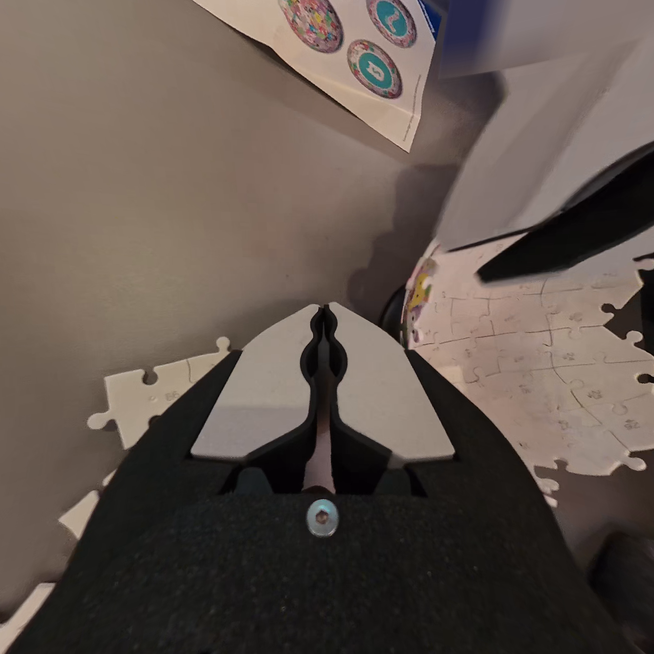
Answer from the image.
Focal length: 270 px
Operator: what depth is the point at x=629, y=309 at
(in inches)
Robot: 12 inches
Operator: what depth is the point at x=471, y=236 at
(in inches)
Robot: 3 inches
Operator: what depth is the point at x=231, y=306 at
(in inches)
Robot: 5 inches
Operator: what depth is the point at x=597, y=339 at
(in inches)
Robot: 6 inches
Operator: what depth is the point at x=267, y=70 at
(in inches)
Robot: 6 inches
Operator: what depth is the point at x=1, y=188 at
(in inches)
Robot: 4 inches
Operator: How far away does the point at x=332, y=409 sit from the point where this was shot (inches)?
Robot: 3 inches
